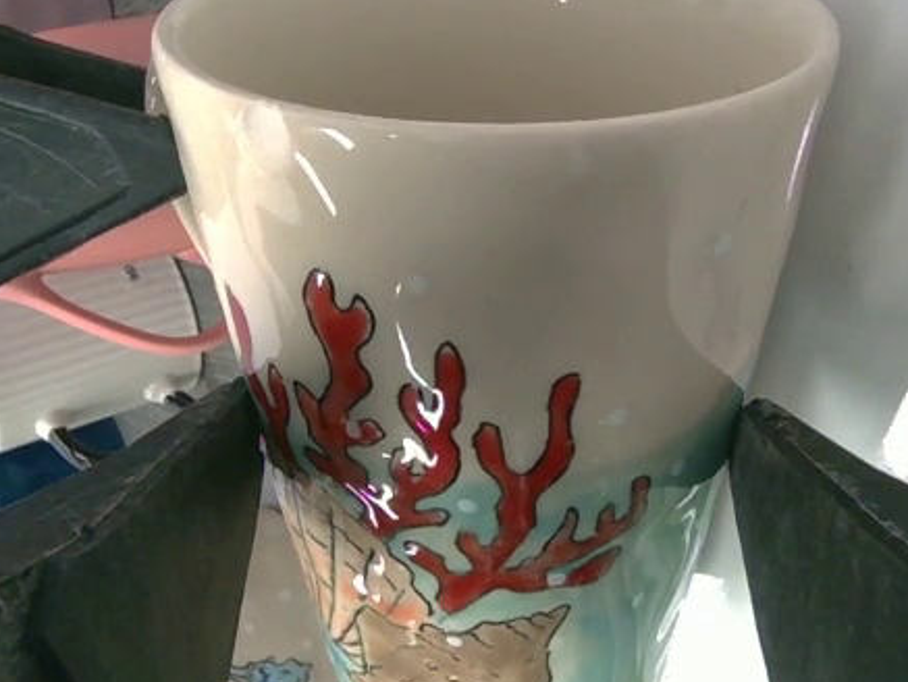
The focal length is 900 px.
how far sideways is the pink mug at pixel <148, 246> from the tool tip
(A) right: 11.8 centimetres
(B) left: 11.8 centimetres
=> B
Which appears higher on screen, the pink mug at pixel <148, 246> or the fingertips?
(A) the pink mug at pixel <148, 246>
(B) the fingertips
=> A
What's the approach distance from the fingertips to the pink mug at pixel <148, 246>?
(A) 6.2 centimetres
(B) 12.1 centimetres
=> B
